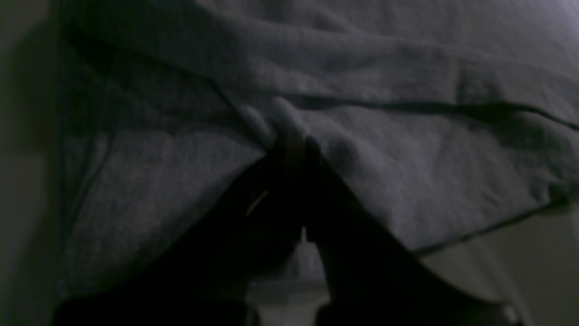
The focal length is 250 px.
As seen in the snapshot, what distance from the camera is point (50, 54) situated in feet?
0.339

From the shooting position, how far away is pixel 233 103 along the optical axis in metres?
0.119

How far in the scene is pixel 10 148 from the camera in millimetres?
94
